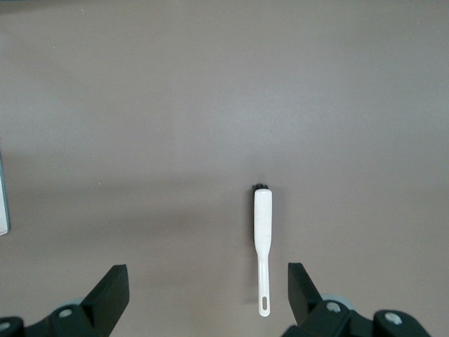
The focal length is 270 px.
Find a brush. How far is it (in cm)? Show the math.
Position in the image: (262, 239)
Opposite edges: (263, 188), (263, 316)
Apparent size = 316 - 188 = 128 px
True size ≈ 27.5 cm
Depth = focal length × true size / apparent size = 270 × 27.5 / 128 = 58.0 cm
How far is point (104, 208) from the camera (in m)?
0.639
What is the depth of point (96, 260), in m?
0.652
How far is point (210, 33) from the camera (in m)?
0.600
